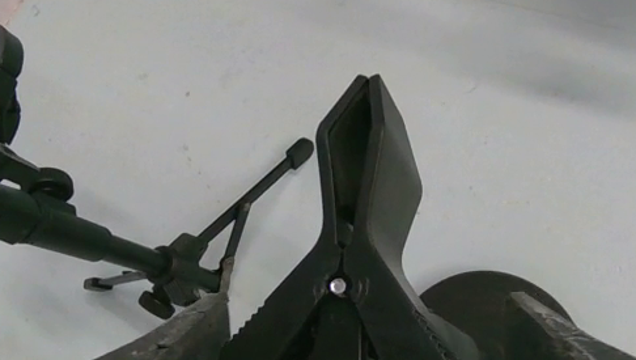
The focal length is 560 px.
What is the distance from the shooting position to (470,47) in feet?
1.245

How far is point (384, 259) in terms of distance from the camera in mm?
116

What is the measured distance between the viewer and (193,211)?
0.424 m

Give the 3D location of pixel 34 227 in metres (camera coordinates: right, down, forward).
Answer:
(-0.120, 0.021, 0.250)

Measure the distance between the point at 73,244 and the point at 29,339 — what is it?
0.744 feet

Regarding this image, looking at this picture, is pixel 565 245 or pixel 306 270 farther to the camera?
pixel 565 245

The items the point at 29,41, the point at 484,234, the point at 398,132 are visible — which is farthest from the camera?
the point at 29,41

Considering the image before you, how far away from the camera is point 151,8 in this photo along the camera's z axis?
0.518 meters

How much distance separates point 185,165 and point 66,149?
12.6 cm

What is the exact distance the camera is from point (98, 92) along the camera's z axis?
0.508 meters

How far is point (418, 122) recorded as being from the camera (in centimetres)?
37.5

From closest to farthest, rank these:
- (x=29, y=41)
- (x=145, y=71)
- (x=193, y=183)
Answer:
1. (x=193, y=183)
2. (x=145, y=71)
3. (x=29, y=41)

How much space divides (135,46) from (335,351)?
45.1cm

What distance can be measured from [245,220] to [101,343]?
141 millimetres

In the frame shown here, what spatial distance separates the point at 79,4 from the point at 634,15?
0.472 meters

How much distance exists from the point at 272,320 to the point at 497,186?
25.2 cm

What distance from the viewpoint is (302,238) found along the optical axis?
0.380 meters

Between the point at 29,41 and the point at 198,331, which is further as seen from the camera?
the point at 29,41

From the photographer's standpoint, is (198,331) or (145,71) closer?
(198,331)

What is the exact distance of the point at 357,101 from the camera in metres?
0.129

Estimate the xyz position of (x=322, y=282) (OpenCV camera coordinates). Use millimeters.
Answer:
(1, 22, 118)

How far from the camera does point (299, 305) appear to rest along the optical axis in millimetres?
119

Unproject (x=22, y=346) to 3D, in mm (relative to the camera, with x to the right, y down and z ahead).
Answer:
(-227, 129, 445)
